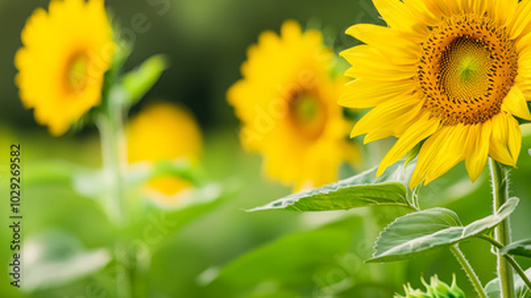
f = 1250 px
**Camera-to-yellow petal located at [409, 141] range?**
Around 878 millimetres.

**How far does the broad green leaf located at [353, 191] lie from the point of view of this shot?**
Around 864 millimetres.

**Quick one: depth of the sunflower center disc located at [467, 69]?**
Around 904 millimetres.

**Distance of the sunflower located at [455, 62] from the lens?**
Around 916 millimetres.

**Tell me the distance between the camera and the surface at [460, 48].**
Around 910 millimetres.

